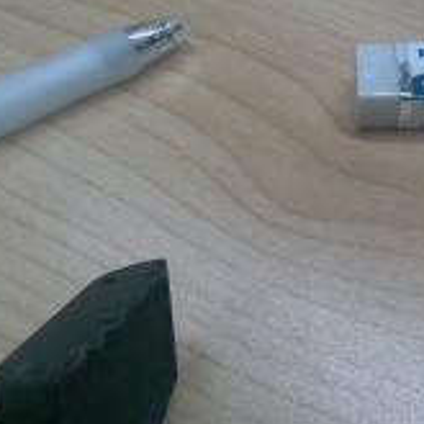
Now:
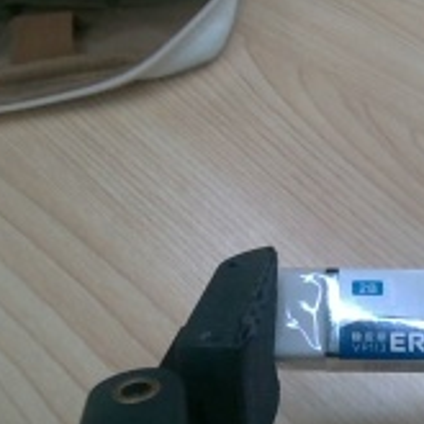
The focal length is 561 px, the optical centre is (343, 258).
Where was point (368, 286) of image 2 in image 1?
moved
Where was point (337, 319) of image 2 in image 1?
moved
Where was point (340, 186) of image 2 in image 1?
out of view
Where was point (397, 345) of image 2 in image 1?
moved
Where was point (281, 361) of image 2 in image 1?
on the gripper
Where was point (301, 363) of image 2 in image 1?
on the gripper
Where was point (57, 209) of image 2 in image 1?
out of view
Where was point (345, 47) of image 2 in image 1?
out of view
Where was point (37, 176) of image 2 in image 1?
out of view
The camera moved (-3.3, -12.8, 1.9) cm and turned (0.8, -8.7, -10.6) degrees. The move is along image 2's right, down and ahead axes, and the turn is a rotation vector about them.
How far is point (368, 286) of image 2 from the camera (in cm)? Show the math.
Match in image 1: it moved, so can't triangulate
Depth ≈ 8.9 cm
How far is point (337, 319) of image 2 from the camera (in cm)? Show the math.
Match in image 1: it moved, so can't triangulate
Depth ≈ 8.6 cm
